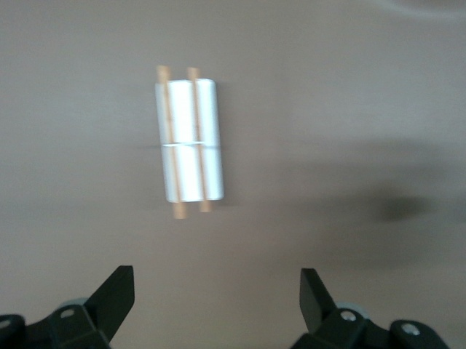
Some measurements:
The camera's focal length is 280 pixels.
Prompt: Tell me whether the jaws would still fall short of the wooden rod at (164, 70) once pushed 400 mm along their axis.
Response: no

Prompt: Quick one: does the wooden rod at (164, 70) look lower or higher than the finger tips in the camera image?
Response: higher

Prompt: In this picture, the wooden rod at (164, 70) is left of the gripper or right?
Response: left

